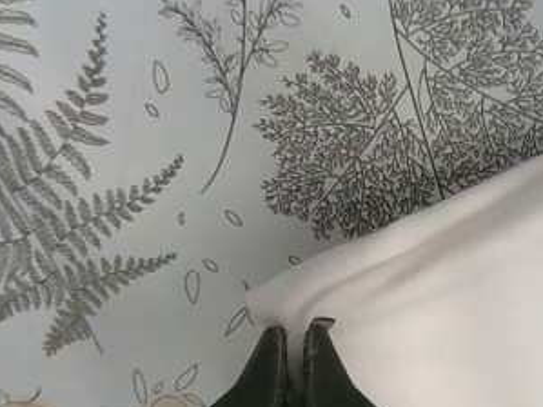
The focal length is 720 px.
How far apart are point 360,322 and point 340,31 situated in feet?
0.258

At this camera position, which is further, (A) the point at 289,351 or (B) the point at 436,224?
(B) the point at 436,224

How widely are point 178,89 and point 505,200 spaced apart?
9.3 centimetres

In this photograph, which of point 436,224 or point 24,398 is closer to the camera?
point 436,224

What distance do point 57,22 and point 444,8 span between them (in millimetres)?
105

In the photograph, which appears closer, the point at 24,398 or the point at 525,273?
the point at 525,273

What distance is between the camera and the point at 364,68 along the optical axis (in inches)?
7.78

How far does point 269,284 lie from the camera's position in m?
0.173

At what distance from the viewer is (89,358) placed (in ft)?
0.698

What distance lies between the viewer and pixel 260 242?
206mm

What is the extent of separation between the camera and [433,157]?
0.658ft

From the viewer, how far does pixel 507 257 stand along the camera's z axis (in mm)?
184

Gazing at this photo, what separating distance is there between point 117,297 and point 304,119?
0.075 m

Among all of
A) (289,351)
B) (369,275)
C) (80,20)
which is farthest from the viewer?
(80,20)

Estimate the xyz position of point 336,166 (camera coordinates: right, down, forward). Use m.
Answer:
(0.019, -0.010, 0.202)

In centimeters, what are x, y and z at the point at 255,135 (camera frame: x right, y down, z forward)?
(-0.4, -1.9, 20.1)

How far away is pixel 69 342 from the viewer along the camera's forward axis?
0.212m

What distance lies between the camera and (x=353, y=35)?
0.645ft

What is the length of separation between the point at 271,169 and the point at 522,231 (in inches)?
2.76

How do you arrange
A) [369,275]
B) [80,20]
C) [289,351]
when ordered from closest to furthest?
[289,351] < [369,275] < [80,20]

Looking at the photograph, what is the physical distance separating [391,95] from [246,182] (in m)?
0.047

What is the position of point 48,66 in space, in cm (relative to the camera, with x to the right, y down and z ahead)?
(-6.1, -3.7, 20.0)

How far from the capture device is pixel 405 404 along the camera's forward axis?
0.191 metres
